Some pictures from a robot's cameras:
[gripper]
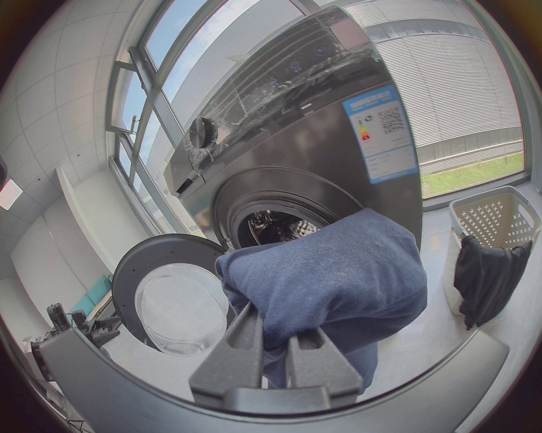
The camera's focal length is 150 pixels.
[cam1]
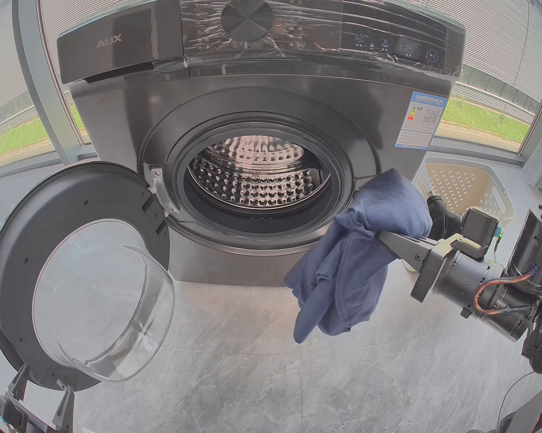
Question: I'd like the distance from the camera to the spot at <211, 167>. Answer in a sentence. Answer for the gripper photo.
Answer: That's 11.2 inches.

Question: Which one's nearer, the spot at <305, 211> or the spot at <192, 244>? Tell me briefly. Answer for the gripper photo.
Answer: The spot at <305, 211>, it seems.

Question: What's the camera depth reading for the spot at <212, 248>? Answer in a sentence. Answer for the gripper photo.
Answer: It's roughly 16.5 inches from the lens.

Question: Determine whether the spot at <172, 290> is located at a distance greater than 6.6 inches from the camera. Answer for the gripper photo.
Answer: Yes.

